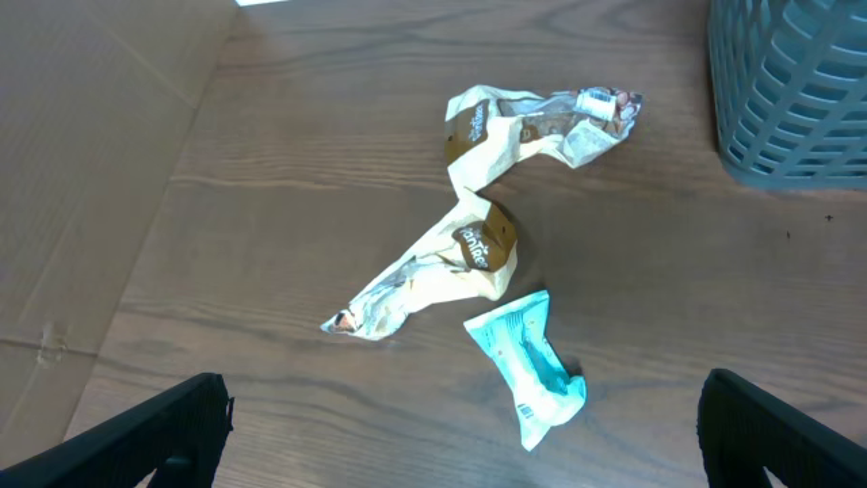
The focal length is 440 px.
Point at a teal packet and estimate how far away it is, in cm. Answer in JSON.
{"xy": [507, 331], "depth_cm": 39.5}
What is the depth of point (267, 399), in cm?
48.3
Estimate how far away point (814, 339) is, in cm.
37.1
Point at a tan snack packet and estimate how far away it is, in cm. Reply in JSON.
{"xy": [507, 126], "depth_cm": 46.4}
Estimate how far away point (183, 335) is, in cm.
54.3
